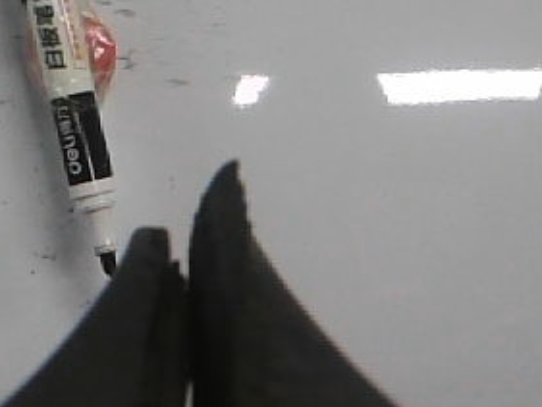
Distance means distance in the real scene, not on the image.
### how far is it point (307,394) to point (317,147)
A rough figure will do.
roughly 0.25 meters

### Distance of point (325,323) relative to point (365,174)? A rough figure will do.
roughly 0.05 meters

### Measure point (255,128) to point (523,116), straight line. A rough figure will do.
roughly 0.09 meters

